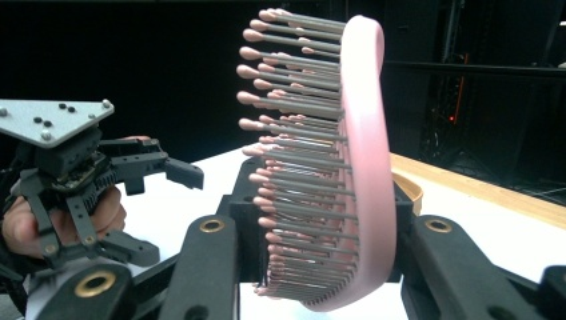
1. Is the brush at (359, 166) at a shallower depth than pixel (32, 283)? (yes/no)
yes
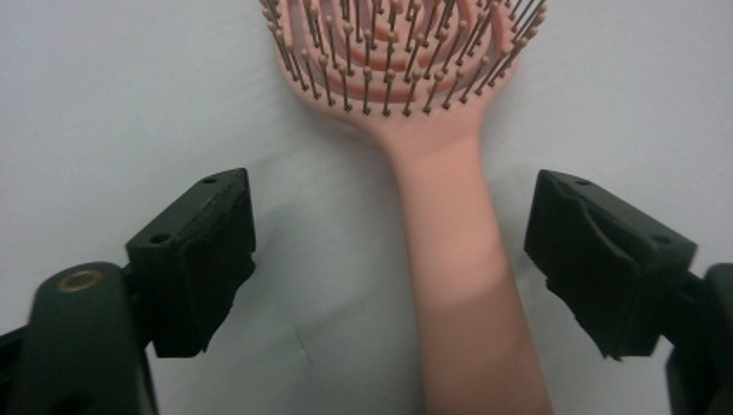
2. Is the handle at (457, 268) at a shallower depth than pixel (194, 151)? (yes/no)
yes
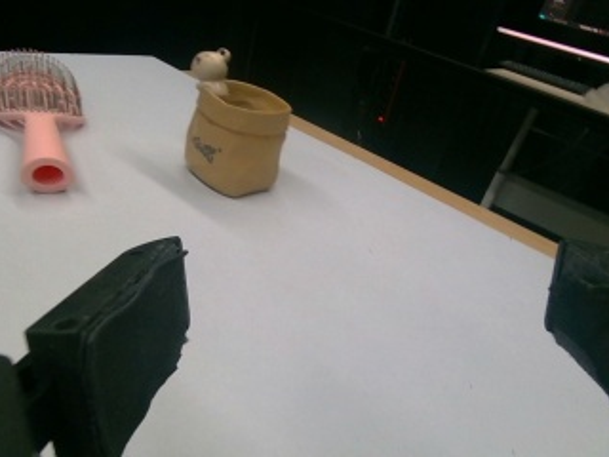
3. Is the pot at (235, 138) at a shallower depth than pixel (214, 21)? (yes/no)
yes
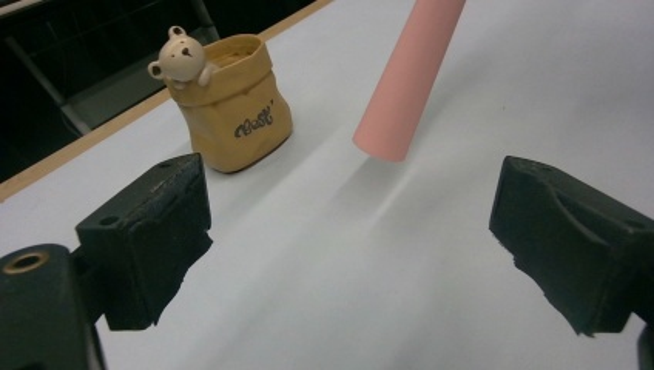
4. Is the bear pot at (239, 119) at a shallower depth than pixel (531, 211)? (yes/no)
no
